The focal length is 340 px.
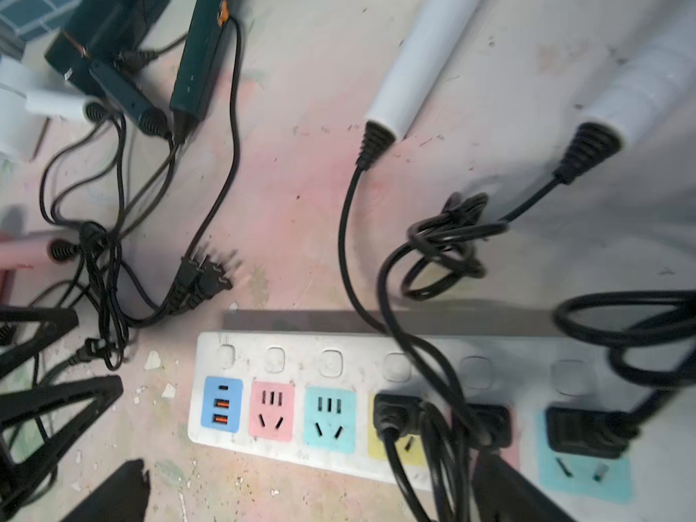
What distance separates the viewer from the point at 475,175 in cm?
25.1

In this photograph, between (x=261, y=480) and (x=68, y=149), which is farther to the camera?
(x=68, y=149)

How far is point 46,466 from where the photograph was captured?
15.6 cm

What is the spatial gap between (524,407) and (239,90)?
0.35 metres

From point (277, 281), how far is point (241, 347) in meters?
0.06

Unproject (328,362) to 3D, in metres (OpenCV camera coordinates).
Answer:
(-0.014, 0.061, 0.218)

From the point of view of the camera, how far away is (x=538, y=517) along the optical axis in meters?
0.07

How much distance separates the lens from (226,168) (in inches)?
12.89

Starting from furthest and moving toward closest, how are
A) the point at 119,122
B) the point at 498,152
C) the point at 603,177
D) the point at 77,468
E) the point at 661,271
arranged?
the point at 119,122
the point at 77,468
the point at 498,152
the point at 603,177
the point at 661,271

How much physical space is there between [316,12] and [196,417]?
13.99 inches

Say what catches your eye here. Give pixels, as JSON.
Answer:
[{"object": "yellow block", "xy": [379, 446]}]

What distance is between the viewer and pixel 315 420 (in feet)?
0.69

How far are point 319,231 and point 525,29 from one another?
19.5cm

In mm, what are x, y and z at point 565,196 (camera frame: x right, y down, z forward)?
(129, -36, 231)

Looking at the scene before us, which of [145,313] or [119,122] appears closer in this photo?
[145,313]

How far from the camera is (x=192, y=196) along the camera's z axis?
0.33 meters

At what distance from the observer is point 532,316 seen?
0.22 m

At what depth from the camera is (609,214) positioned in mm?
222
